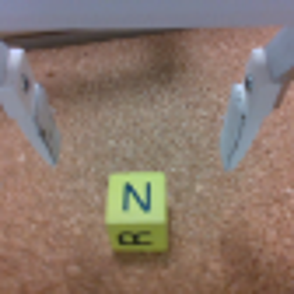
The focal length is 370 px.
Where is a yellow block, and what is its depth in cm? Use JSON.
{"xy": [138, 211], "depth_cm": 20.3}
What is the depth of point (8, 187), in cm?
26.0
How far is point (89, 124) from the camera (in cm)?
29.8
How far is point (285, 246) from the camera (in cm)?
22.2
